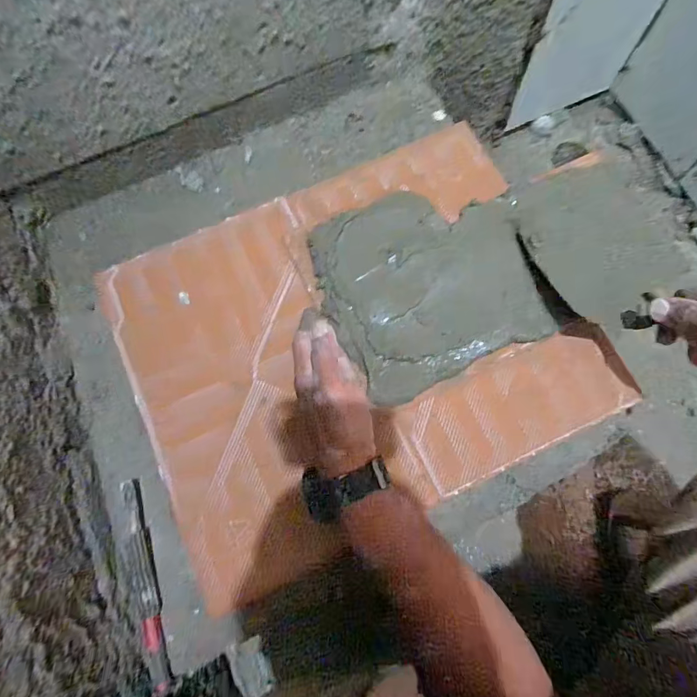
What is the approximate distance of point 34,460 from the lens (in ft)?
1.284

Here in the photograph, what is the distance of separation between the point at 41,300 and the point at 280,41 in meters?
0.420

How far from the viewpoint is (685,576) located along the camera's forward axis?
315mm

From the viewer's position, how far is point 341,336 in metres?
0.427

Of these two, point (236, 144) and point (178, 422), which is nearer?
point (178, 422)

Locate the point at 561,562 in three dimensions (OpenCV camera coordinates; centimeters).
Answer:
(32.1, 32.3, 58.5)

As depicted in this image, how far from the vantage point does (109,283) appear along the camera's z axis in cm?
47.4

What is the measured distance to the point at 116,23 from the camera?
1.354 feet

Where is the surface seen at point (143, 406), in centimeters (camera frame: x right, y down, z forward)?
(-22.3, 6.5, 44.7)

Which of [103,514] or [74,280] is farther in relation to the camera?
[74,280]

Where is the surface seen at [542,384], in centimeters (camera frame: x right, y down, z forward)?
(21.2, 4.1, 43.2)

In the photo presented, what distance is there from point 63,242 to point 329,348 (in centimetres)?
44.0

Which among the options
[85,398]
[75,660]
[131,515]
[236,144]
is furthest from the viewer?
[236,144]

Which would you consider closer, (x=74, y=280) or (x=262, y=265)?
(x=262, y=265)

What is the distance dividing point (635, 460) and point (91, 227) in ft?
2.893

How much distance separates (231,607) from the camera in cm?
38.6

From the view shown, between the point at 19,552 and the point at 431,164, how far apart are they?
22.37 inches

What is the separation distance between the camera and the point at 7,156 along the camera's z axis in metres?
0.474

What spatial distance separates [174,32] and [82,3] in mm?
83

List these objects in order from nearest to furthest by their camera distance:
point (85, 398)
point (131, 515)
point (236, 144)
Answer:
1. point (131, 515)
2. point (85, 398)
3. point (236, 144)

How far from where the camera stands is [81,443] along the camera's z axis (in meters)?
0.463

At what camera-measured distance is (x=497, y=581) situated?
0.588 metres

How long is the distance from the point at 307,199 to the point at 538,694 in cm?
52.7
